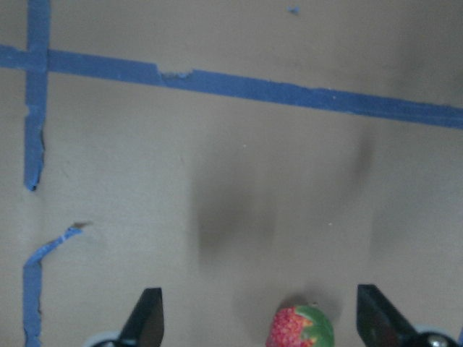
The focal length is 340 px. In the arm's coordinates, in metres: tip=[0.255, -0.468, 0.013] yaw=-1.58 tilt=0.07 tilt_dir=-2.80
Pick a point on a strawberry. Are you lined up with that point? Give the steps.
Strawberry: at (298, 325)
Going straight down, the gripper lands at: (255, 277)
Offset right in the picture ≈ 0.019 m
Offset up in the picture ≈ -0.015 m
Picture right, in the arm's axes = (cos(yaw), sin(yaw)) = (cos(-1.58), sin(-1.58)) = (-0.009, -1.000)
Picture up, in the arm's axes = (-sin(yaw), cos(yaw)) = (1.000, -0.009)
Move = offset right · picture right + offset up · picture up = 0.019 · (-0.009, -1.000) + (-0.015) · (1.000, -0.009) = (-0.015, -0.019) m
Target = tip + move = (0.255, -0.468) + (-0.015, -0.019) = (0.240, -0.487) m
Distance to move = √((-0.015)² + (-0.019)²) = 0.024 m
Lined up (within 0.02 m)? 0.024 ≥ 0.02, so no
